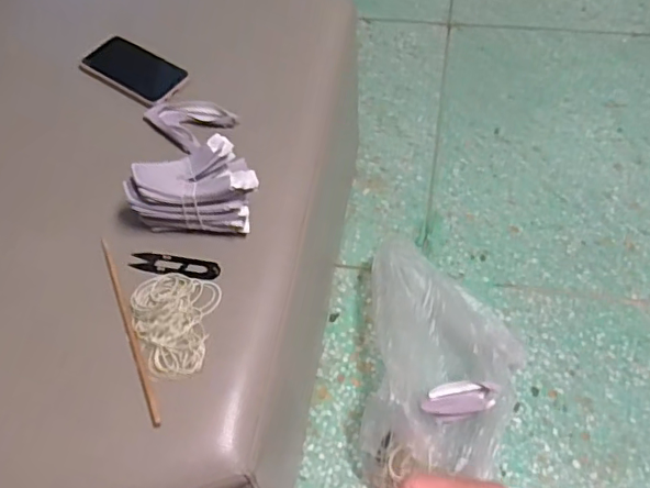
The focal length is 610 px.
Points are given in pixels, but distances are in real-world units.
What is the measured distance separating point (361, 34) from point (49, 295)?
0.919m

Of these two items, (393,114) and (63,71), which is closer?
(63,71)

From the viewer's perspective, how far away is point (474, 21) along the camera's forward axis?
147.8cm

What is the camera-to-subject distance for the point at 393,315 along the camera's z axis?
92.6 centimetres

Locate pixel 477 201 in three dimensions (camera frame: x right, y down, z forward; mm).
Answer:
(293, -81, 1168)

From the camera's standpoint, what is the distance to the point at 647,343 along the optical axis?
3.266 feet

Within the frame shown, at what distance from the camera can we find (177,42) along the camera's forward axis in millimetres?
951

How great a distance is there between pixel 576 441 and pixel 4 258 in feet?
3.043

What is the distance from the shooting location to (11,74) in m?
0.938

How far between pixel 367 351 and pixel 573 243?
17.10 inches

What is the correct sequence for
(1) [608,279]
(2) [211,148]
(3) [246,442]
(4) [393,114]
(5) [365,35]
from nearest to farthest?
(3) [246,442]
(2) [211,148]
(1) [608,279]
(4) [393,114]
(5) [365,35]

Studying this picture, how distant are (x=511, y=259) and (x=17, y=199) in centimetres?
83.7

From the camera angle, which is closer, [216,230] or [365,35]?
[216,230]

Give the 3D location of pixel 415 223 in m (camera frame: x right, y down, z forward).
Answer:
(0.170, -0.038, 1.142)

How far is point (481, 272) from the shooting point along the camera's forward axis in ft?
3.563

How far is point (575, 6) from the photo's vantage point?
148.3cm

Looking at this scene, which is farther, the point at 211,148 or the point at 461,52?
the point at 461,52

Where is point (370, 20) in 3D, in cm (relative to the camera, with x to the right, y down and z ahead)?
(11.3, -55.2, 150.3)

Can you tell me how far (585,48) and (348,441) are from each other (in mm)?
1046

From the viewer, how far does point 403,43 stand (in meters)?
1.447

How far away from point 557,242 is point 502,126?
0.966 feet

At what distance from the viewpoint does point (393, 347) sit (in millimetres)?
893

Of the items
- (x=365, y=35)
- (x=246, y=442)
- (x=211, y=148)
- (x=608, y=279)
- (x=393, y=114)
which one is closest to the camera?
(x=246, y=442)
